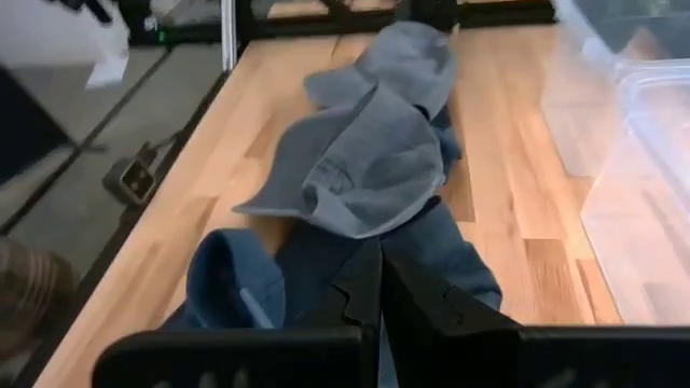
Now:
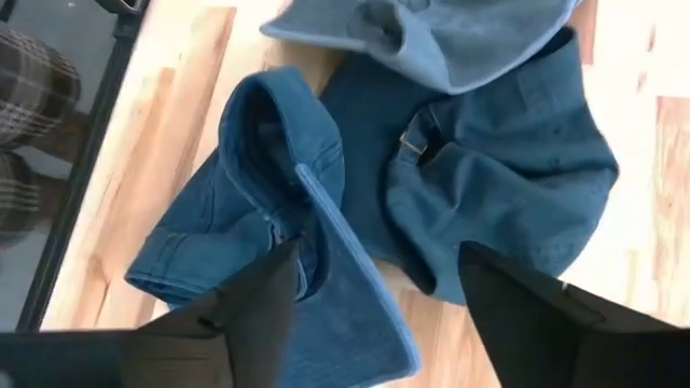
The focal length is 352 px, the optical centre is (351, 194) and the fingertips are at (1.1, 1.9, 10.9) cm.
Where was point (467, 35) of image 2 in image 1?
[375, 204]
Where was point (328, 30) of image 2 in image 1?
[278, 205]
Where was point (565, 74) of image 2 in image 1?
[441, 224]
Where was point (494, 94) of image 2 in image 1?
[397, 243]
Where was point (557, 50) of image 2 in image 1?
[432, 208]
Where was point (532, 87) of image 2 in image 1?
[422, 236]
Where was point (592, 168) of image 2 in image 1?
[479, 291]
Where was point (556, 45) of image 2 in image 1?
[431, 206]
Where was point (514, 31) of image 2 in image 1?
[403, 200]
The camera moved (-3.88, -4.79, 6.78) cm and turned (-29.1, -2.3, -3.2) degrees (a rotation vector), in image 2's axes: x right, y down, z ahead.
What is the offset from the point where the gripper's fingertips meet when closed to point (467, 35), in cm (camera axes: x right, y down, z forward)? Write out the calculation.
Same point in image 1: (375, 204)
Lens distortion: small
With the camera's turn undone = (375, 204) rotated by (29.1, 2.3, 3.2) degrees = (398, 13)
Shift in x = 398 − 467 = -69 px
Pixels from centre = 398 − 351 = 47 px
Depth = (focal length × move right − pixels from centre × move ahead) ÷ shift = (352 × (-3.88) − 47 × 6.78) ÷ (-69) = (-1365.76 − 318.66) ÷ (-69) = -1684.42 ÷ (-69) = 24.4 cm
Right of the camera ≈ 8.2 cm
Down from the camera ≈ -11.2 cm
From the fingertips = (right, down, depth) − fingertips = (8.2, -11.2, 24.4) − (1.1, 1.9, 10.9) = (7.1, -13.1, 13.5) cm
Would the fingertips close on that exact spot? no
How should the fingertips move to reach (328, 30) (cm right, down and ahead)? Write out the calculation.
Same point in image 1: (278, 205)
Lens distortion: small
With the camera's turn undone = (278, 205) rotated by (29.1, 2.3, 3.2) degrees = (290, 9)
Shift in x = 290 − 328 = -38 px
Pixels from centre = 290 − 351 = -61 px
Depth = (focal length × move right − pixels from centre × move ahead) ÷ shift = (352 × (-3.88) − (-61) × 6.78) ÷ (-38) = (-1365.76 − (-413.58)) ÷ (-38) = -952.18 ÷ (-38) = 25.1 cm
Right of the camera = (x − centre x) × depth ÷ focal length = (328 − 351) × 25.1 ÷ 352 = -1.6 cm
Down from the camera = (y − centre y) × depth ÷ focal length = (30 − 194) × 25.1 ÷ 352 = -11.7 cm
From the fingertips = (right, down, depth) − fingertips = (-1.6, -11.7, 25.1) − (1.1, 1.9, 10.9) = (-2.7, -13.6, 14.2) cm
Would the fingertips close on that exact spot? no
